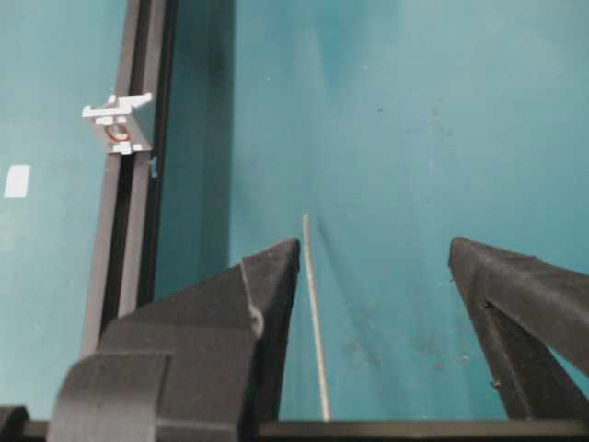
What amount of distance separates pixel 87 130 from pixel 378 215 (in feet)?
0.512

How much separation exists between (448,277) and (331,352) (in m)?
0.061

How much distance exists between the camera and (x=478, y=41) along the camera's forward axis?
317mm

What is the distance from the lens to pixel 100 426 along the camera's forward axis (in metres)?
0.067

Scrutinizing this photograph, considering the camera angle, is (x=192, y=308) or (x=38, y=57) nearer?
(x=192, y=308)

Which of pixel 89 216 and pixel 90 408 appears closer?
pixel 90 408

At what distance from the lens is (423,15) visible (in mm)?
328

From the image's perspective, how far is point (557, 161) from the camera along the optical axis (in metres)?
0.282

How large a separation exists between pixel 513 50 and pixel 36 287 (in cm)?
26.5

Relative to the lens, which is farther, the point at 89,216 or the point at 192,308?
the point at 89,216

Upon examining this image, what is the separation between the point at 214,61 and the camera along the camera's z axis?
0.325 meters

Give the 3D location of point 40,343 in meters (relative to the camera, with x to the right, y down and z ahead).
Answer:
(-0.110, 0.050, 0.263)

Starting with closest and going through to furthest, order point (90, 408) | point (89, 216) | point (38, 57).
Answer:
point (90, 408)
point (89, 216)
point (38, 57)

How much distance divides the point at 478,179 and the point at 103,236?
17.1cm

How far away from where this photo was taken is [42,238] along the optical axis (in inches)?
11.21

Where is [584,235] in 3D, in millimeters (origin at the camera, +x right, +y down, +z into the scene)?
(131, 3, 266)

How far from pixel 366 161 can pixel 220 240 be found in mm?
80

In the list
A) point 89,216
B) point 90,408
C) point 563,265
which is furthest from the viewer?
point 89,216

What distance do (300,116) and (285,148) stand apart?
0.021 metres

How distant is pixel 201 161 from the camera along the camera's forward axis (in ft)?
0.978

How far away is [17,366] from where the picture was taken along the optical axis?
0.848 feet

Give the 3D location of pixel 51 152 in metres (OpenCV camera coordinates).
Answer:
(-0.122, -0.039, 0.306)

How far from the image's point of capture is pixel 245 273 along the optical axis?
0.370ft
